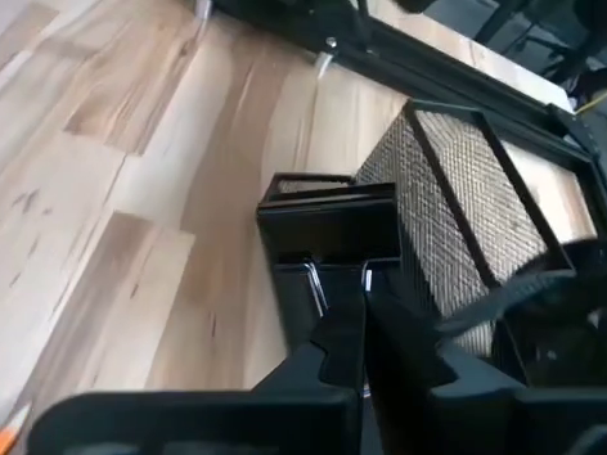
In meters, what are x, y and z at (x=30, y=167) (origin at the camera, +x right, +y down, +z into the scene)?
(-0.139, -0.031, 0.220)

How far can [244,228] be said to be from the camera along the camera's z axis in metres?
0.25

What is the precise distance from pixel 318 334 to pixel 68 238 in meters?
0.18

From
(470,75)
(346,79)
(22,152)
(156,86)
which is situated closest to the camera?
(22,152)

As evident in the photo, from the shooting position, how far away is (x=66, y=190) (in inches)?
8.67

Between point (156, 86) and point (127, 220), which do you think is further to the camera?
point (156, 86)

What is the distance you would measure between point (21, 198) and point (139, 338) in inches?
3.60

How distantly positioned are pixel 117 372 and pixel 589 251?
0.760 feet

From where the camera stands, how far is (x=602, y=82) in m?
2.23

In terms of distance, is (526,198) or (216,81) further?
(216,81)

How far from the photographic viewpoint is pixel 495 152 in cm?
21.0

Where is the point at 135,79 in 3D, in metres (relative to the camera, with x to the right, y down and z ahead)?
(-0.109, -0.097, 0.278)

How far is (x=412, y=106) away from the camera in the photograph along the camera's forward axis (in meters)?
0.20

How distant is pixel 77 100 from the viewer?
25.3 centimetres

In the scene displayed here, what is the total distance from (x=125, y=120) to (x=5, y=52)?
0.08m

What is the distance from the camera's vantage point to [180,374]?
193 mm

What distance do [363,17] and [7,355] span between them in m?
0.37

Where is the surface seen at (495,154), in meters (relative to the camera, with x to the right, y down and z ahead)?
(0.100, -0.038, 0.210)

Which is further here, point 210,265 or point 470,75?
point 470,75

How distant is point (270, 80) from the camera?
0.33m

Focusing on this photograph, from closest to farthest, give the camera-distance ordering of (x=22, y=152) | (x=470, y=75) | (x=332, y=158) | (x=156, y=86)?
(x=22, y=152)
(x=156, y=86)
(x=332, y=158)
(x=470, y=75)

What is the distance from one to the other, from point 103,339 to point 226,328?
5.5cm

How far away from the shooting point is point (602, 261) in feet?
0.64
